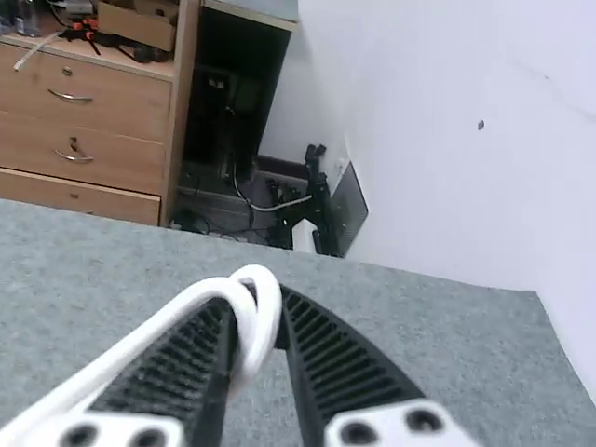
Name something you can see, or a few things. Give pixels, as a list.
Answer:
- pull cord (169, 323)

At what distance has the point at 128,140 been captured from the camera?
46.78 inches

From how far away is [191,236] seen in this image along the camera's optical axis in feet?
1.598

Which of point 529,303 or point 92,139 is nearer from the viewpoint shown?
point 529,303

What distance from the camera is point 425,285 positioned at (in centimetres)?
53.2

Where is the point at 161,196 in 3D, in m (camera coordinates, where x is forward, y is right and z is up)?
(1.331, -0.454, 0.086)

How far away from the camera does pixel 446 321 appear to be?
0.497 meters

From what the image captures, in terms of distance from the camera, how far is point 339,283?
0.496m

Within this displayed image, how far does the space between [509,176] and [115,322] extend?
22.88 inches

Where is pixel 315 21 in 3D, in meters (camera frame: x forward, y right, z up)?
(1.429, 0.034, 0.686)

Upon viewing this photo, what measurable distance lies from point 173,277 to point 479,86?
0.636 metres

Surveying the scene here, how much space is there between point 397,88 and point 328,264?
0.758m

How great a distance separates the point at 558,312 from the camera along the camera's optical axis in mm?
540

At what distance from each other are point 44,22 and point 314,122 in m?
0.937

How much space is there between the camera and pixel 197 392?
8.6cm

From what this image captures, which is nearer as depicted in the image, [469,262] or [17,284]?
[17,284]

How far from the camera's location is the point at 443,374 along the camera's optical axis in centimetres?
44.4
